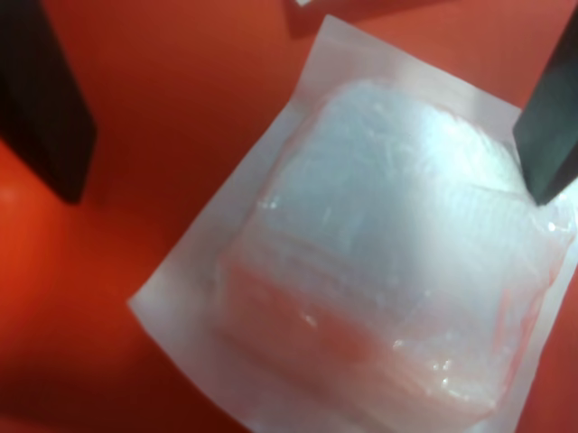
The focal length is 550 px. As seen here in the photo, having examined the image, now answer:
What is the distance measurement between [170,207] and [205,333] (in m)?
0.030

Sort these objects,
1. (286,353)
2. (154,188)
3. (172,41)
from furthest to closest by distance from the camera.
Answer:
(172,41) > (154,188) > (286,353)

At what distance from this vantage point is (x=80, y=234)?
0.382ft

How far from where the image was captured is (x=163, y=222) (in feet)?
0.387

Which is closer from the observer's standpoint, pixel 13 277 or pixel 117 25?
pixel 13 277

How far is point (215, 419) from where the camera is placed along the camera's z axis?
100mm

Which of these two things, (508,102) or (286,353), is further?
(508,102)

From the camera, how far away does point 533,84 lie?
0.136 metres

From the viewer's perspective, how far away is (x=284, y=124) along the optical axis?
0.420 ft

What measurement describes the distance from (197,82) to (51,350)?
0.069 m

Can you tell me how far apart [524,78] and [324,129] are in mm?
69

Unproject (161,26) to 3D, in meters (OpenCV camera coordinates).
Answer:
(-0.033, -0.048, 0.144)

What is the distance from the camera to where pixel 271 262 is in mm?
87

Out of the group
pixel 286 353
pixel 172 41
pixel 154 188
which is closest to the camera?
pixel 286 353

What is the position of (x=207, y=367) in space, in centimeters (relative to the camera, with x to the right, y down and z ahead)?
(-1.5, 2.9, 10.1)

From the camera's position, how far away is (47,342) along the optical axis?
106 millimetres

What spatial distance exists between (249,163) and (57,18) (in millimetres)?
69

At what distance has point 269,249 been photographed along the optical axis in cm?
8.7

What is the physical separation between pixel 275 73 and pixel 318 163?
0.053 meters

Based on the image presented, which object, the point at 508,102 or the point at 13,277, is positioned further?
the point at 508,102

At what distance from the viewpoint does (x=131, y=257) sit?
11.4 cm

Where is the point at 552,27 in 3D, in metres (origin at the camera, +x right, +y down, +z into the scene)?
(0.069, -0.048, 0.146)
